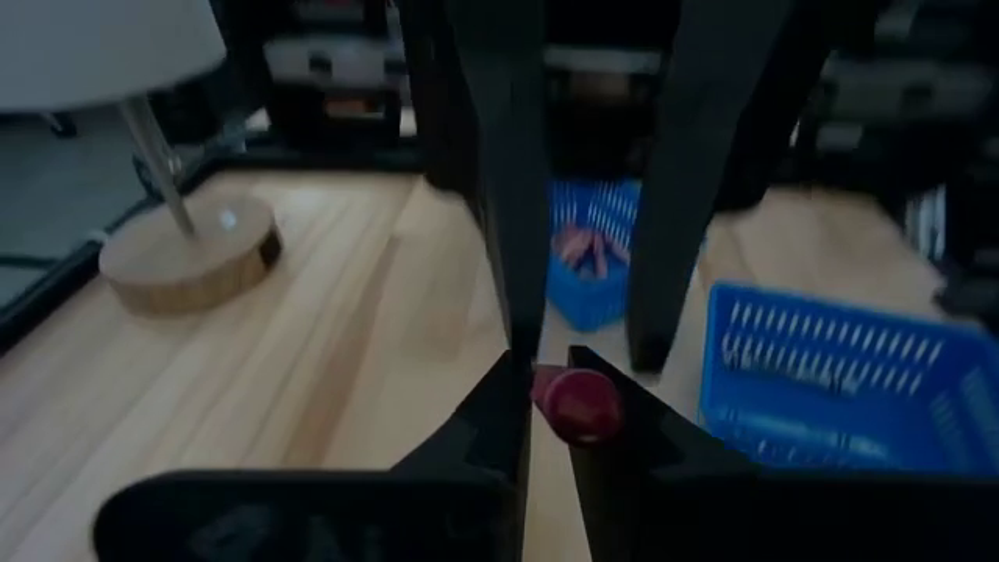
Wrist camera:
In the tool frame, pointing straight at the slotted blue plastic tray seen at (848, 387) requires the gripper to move down.
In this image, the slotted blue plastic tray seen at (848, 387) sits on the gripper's right.
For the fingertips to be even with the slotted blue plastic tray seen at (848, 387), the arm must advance 186mm.
